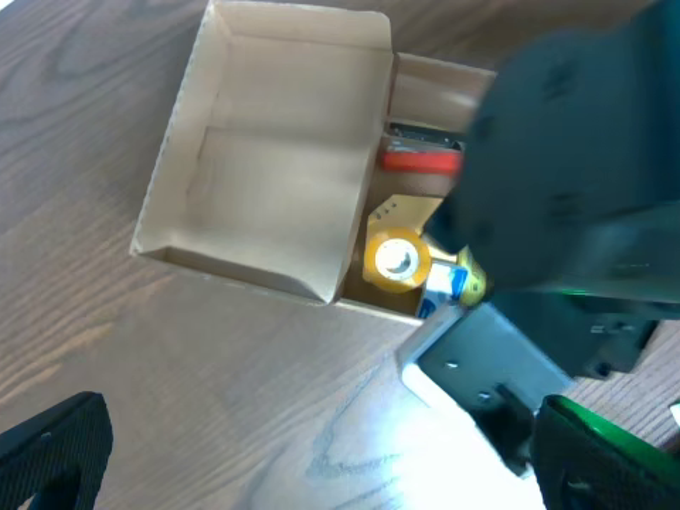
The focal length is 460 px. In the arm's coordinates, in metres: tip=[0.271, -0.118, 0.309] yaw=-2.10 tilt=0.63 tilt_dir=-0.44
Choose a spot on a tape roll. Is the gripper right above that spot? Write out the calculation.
Tape roll: pixel (395, 254)
Spot straight below the gripper: (337, 354)
Error right in the picture ≈ 0.050 m
Error up in the picture ≈ 0.086 m
Picture right, in the arm's axes = (cos(yaw), sin(yaw)) = (cos(-2.10), sin(-2.10)) = (-0.505, -0.863)
Picture up, in the arm's axes = (-sin(yaw), cos(yaw)) = (0.863, -0.505)
Move = error right * picture right + error up * picture up = 0.050 * (-0.505, -0.863) + 0.086 * (0.863, -0.505) = (0.049, -0.087) m
Target = tip + move = (0.271, -0.118) + (0.049, -0.087) = (0.320, -0.205) m
Distance to move = sqrt(0.049^2 + (-0.087)^2) = 0.100 m
Lined up (within 0.02 m)? 0.100 >= 0.02, so no
